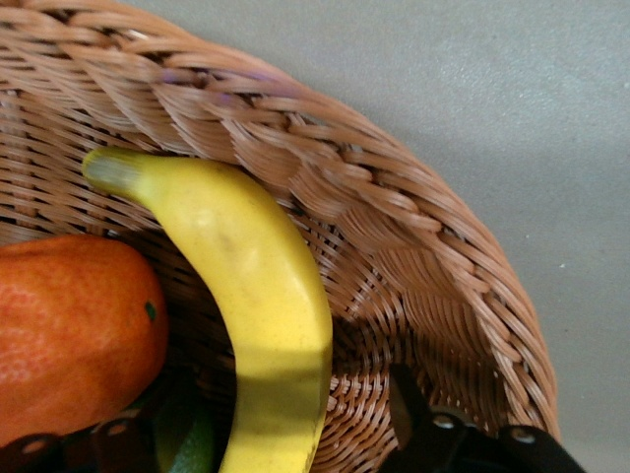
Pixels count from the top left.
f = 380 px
Question: Estimate how far point column 191, row 90 lies from point column 516, row 379 in the physical scene.
Answer: 0.118 m.

Question: need distance point column 562, row 261 to point column 100, row 100
Answer: 0.196 m.

Question: Which is closer to where the photo was taken from, point column 28, row 53 or point column 598, row 293?
Answer: Point column 28, row 53.

Question: How far away from the viewer does point column 191, row 90 sit?
Answer: 0.094 m.

Question: How much farther from the viewer is point column 100, row 100 than point column 516, row 379?
Answer: 0.021 m.

Question: Is it the case that point column 286, row 311 lies farther from the camera than point column 562, row 261?
Answer: No.

Question: Can you estimate how far point column 286, row 311 is from point column 598, row 293?
Answer: 0.145 m.

